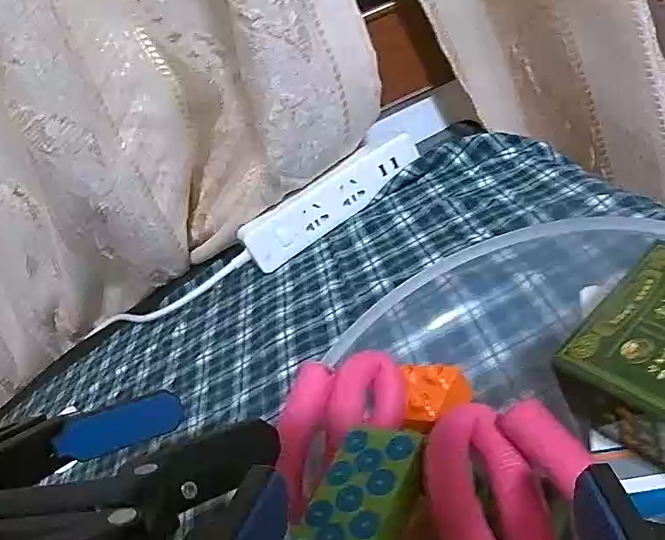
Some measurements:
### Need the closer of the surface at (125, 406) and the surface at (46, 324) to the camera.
The surface at (125, 406).

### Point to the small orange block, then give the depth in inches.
(431, 391), 8.8 inches

